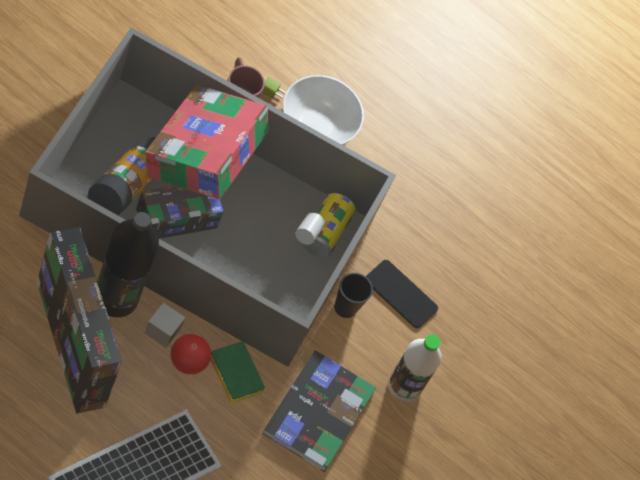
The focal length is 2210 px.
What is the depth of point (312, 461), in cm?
417.7
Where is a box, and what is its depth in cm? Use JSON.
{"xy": [78, 320], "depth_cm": 398.6}
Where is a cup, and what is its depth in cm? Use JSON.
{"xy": [352, 294], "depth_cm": 435.8}
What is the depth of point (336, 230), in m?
4.370
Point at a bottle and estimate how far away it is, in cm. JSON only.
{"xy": [123, 180], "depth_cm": 421.2}
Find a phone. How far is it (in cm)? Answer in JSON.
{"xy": [402, 294], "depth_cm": 439.9}
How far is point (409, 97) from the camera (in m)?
4.644
